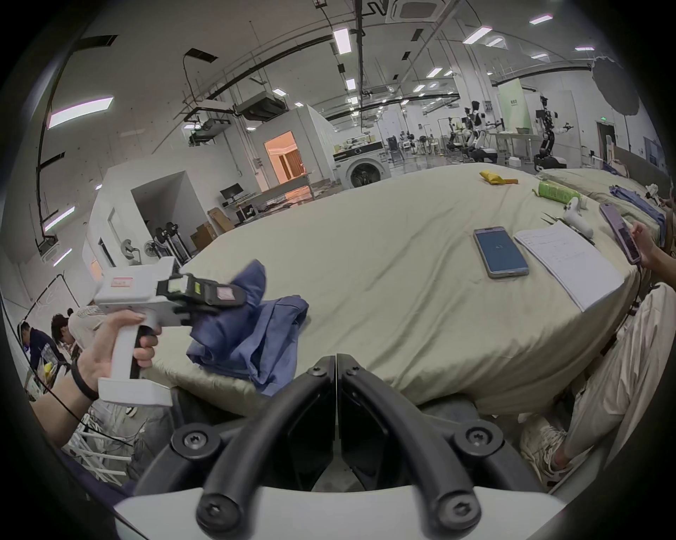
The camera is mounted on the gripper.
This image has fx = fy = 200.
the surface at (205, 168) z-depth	4.8 m.
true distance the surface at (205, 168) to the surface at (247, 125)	2.4 m.
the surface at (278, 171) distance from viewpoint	6.8 m.
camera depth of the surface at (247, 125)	5.6 m.
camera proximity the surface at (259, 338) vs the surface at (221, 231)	The surface at (259, 338).
